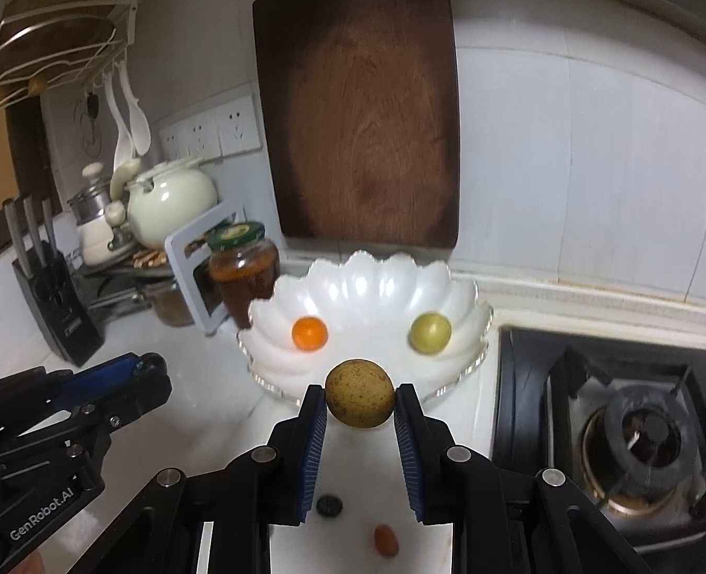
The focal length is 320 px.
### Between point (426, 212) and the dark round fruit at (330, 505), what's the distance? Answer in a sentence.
The distance is about 341mm.

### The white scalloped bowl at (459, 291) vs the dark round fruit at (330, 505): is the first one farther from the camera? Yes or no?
Yes.

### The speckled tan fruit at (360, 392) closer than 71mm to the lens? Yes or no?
No.

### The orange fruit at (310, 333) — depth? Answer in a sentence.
I'd say 384mm.

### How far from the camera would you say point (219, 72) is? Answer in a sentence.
It's roughly 407mm from the lens.

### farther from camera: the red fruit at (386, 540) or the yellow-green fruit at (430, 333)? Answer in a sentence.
The more distant is the yellow-green fruit.

